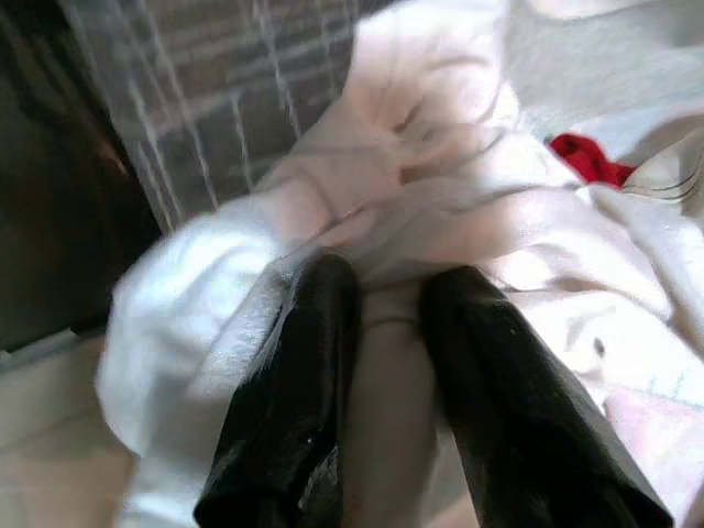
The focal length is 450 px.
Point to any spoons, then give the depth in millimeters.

The camera can't see the spoons from here.

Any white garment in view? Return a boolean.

True

